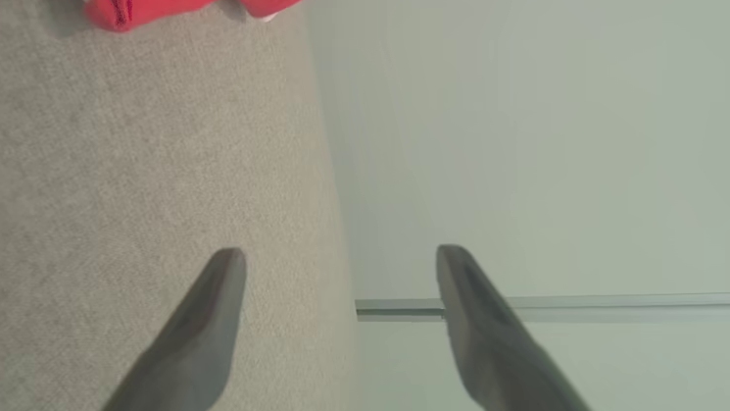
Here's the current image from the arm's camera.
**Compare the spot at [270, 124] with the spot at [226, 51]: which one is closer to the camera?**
the spot at [226, 51]

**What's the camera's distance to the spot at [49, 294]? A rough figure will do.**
roughly 13 centimeters

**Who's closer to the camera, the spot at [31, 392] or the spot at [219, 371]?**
the spot at [219, 371]

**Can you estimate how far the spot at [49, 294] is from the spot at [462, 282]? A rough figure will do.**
roughly 12 centimeters

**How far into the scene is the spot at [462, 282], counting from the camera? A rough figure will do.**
roughly 9 centimeters

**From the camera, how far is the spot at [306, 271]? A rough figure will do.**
roughly 34 centimeters

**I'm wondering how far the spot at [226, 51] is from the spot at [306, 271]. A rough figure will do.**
roughly 16 centimeters

